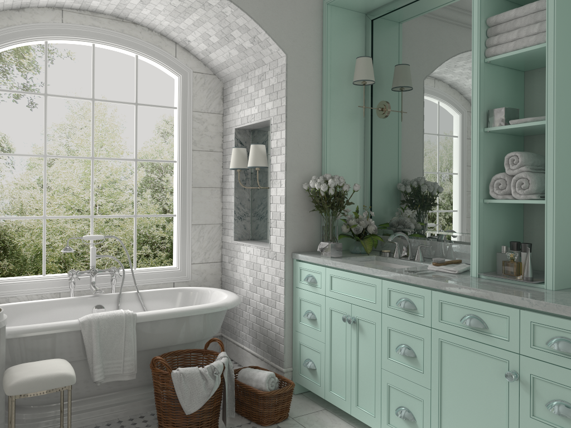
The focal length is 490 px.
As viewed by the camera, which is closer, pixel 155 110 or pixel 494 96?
pixel 494 96

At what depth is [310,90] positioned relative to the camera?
4.12 metres

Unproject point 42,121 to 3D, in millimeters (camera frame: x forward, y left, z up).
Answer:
(8746, 4299, 1275)

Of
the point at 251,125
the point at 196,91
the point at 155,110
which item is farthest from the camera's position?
the point at 155,110

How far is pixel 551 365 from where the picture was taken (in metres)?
2.19

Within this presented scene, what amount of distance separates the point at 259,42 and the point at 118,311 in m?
2.35

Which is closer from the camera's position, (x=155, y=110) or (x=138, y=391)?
(x=138, y=391)

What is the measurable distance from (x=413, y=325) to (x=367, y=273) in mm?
467

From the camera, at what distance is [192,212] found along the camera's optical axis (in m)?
4.85

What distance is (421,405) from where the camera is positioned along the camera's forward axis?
2.84 m

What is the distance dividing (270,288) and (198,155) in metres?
1.56

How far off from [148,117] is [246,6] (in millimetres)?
6397

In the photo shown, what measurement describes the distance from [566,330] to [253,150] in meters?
2.75

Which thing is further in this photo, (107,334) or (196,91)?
(196,91)

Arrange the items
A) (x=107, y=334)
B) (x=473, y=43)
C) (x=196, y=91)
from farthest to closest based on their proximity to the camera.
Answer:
(x=196, y=91) → (x=107, y=334) → (x=473, y=43)

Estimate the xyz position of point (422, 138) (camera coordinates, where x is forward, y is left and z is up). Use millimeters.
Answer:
(3796, -1052, 421)

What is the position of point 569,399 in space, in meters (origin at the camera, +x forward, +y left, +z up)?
(2.14, -1.23, -0.89)

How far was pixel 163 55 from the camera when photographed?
469 centimetres

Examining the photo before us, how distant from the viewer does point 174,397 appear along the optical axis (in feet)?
10.3

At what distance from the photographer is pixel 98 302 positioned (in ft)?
13.5

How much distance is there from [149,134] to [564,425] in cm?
881

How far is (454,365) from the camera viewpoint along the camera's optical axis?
2.65 metres

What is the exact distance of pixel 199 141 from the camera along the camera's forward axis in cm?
488
